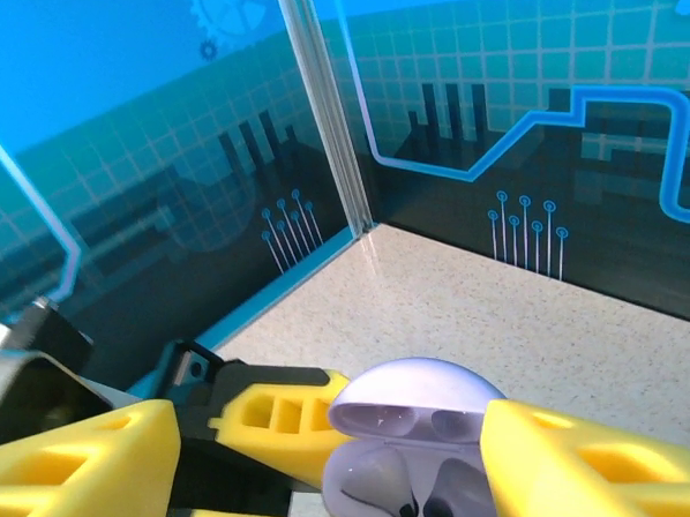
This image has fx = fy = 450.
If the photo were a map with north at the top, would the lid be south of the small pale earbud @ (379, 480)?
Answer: no
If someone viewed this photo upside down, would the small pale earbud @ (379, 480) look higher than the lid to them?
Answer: yes
